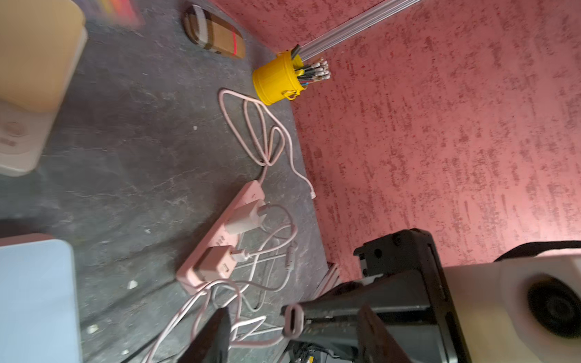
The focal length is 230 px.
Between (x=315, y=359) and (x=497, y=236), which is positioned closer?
(x=315, y=359)

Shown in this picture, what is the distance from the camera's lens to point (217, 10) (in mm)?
547

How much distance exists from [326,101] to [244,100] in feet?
1.269

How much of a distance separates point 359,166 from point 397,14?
1.482ft

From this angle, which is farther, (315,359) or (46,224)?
(315,359)

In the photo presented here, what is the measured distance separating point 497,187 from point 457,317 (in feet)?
2.361

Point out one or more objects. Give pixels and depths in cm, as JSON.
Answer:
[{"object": "plug", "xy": [292, 319], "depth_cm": 11.6}]

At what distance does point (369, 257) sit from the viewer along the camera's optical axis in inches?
7.14

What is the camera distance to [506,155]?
638mm

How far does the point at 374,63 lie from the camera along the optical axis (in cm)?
76.7

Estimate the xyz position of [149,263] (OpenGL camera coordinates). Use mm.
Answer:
(-175, -96, -290)

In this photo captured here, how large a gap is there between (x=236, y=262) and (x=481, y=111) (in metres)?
0.757

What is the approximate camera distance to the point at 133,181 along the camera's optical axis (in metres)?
0.295

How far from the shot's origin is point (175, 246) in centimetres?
32.5

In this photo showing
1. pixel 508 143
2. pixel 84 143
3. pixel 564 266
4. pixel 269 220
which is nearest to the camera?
pixel 564 266

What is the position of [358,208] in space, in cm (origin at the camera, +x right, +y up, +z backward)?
(24.1, -9.1, -81.9)

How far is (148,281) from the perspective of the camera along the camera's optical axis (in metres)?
0.285

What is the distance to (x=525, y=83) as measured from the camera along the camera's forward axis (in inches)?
24.07
